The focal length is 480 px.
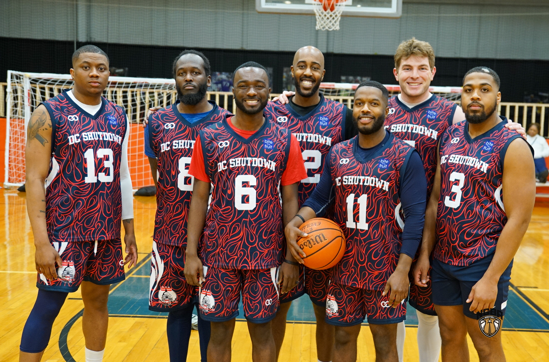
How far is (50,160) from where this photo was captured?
2.63 m

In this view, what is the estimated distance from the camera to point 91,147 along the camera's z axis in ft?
8.82

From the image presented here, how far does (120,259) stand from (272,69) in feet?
37.0

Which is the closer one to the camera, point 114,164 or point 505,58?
point 114,164

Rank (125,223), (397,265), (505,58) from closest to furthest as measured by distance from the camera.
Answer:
(397,265)
(125,223)
(505,58)

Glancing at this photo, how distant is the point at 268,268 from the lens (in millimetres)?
2453

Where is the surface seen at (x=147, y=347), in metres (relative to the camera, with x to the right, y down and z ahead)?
(-0.95, 1.25, 3.59)

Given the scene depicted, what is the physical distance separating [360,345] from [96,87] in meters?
2.69

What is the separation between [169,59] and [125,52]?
4.01 ft

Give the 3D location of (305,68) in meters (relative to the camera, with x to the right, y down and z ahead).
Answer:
(0.18, -0.66, 2.81)

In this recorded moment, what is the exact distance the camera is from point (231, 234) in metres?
2.44

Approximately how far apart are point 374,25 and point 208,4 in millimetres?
4772

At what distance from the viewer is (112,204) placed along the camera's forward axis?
110 inches

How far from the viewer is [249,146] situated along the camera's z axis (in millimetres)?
2463

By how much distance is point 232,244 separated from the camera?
2434 millimetres

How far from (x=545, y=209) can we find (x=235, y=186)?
411 inches

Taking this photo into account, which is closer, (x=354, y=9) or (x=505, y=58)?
(x=354, y=9)

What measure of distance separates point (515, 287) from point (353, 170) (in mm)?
3843

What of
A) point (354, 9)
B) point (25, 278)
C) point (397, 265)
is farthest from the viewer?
point (354, 9)

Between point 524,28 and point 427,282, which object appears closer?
point 427,282

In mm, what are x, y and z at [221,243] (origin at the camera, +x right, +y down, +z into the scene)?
(-273, 319, 2449)

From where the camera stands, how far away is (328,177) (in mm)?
2592

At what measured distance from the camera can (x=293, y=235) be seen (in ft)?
7.95
